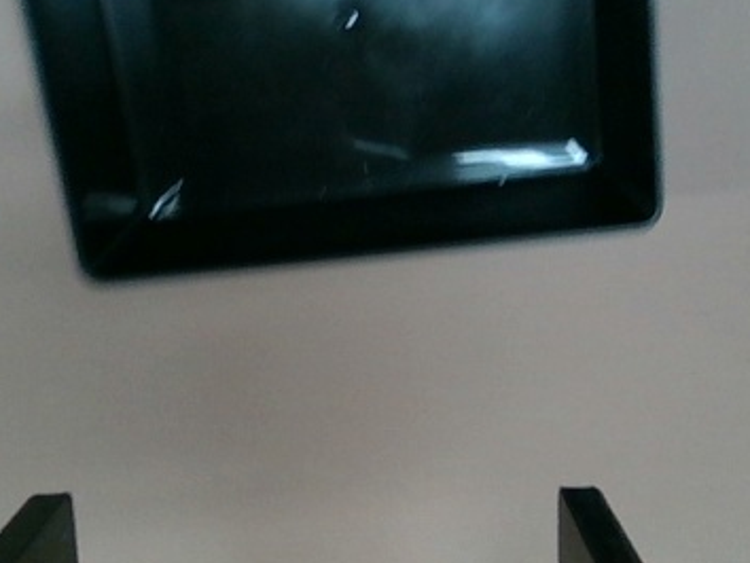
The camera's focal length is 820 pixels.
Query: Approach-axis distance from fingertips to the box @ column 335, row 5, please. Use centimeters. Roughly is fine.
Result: 37 cm.
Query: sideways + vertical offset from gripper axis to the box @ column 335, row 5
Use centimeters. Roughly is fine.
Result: 1 cm to the left / 14 cm up.
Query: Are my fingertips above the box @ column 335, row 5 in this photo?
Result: No.
